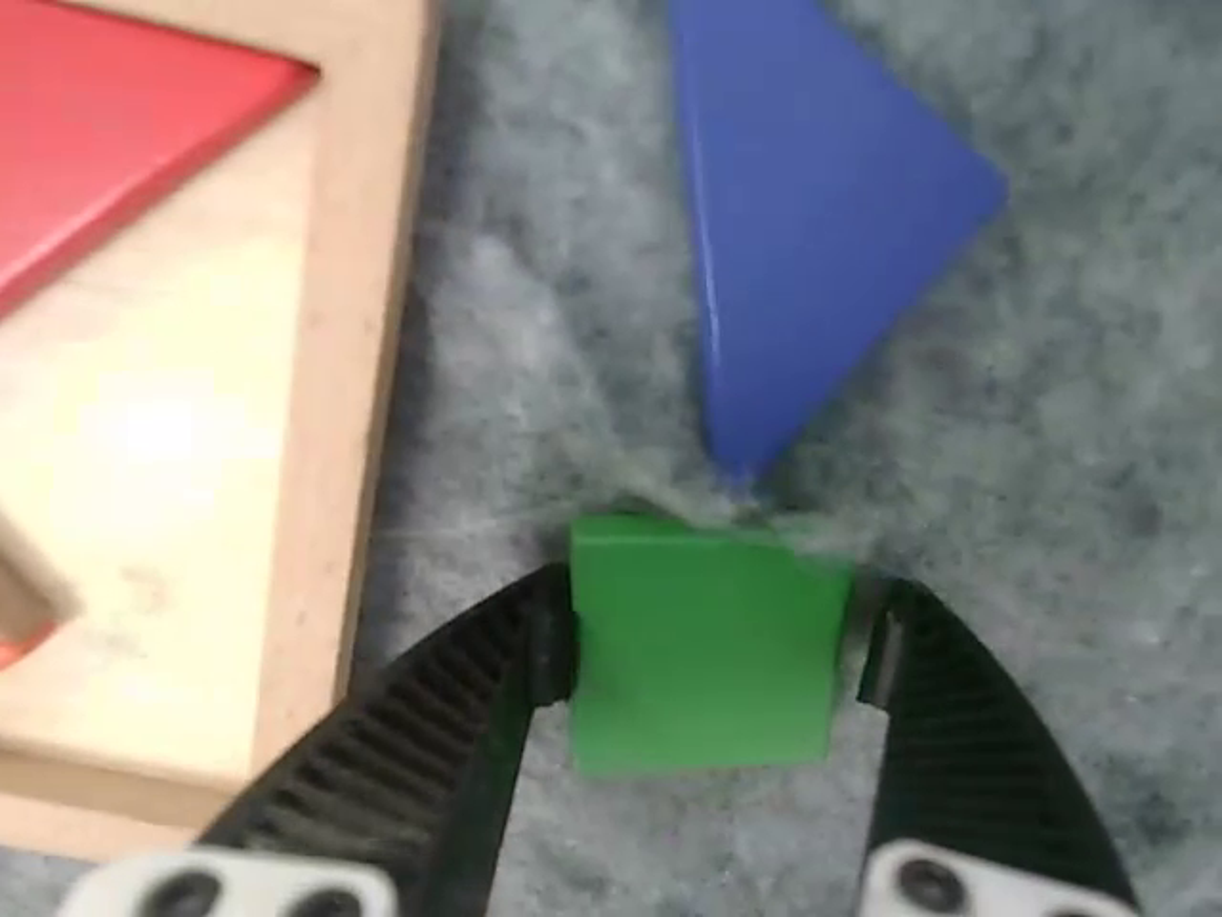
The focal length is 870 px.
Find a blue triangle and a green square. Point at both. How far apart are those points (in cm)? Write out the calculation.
Blue triangle: pixel (837, 195), depth ≈ 10.0 cm
Green square: pixel (707, 629), depth ≈ 12.2 cm
Gap in the image plane ≈ 5.6 cm
Depth gap = 12.2 − 10.0 = 2.2 cm
Distance = √(gap in the image plane² + depth gap²) = √(5.6² + 2.2²) = 6.0 cm
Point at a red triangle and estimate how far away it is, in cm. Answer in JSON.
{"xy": [117, 106], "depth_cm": 9.5}
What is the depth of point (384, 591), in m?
0.123
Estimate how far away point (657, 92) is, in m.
0.101
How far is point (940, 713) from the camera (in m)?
0.096
